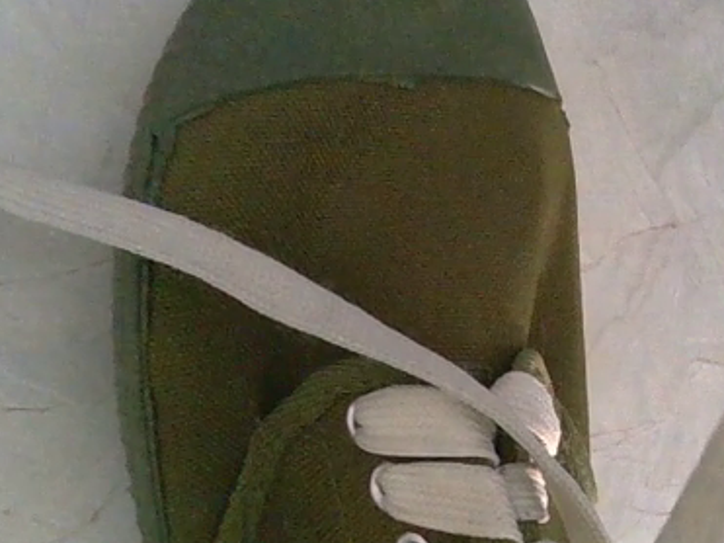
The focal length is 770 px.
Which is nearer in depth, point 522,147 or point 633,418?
Closer: point 522,147
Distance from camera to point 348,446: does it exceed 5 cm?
yep
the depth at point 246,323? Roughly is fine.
The camera is 13 cm from point 246,323.
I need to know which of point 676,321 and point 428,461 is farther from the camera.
Point 676,321 is the farther one.
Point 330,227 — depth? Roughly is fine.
Depth: 13 cm.
